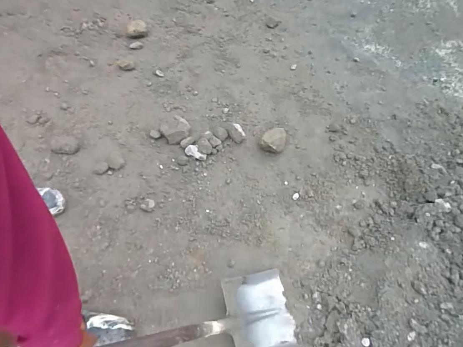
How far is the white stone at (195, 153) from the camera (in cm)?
118.8
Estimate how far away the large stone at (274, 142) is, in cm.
121.2
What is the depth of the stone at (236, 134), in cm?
122.7
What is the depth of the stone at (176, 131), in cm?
123.4
